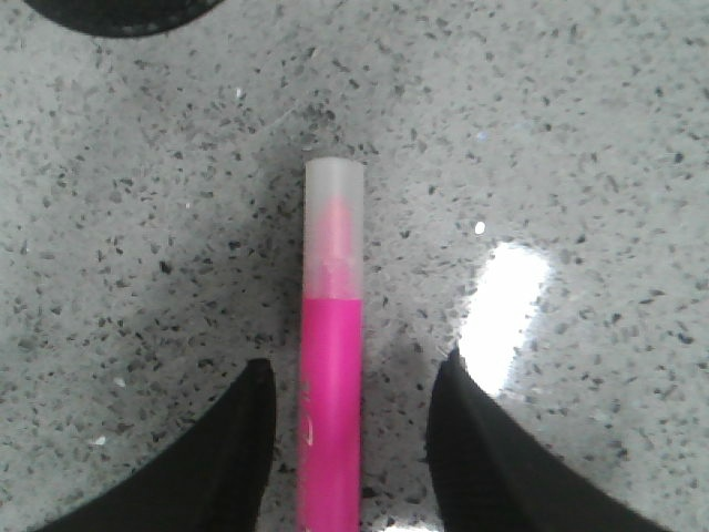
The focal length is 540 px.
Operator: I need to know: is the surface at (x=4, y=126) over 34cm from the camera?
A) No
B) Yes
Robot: A) No
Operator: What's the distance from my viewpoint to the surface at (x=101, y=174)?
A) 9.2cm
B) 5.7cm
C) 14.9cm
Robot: C) 14.9cm
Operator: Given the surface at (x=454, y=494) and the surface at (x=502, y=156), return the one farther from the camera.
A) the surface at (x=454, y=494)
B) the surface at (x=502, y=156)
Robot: B) the surface at (x=502, y=156)
